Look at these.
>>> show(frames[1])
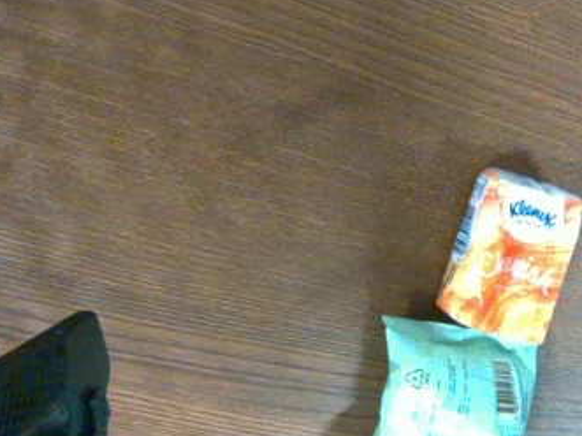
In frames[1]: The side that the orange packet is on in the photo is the right.
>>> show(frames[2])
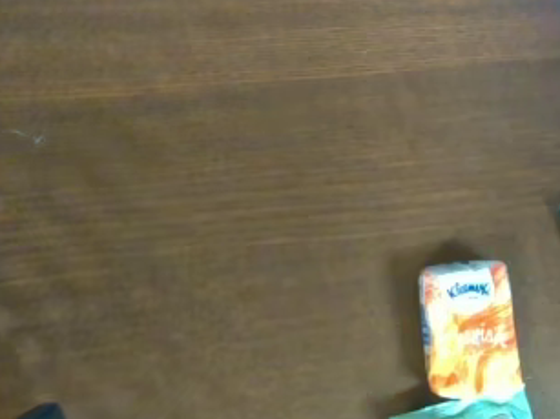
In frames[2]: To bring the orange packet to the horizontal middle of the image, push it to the left.
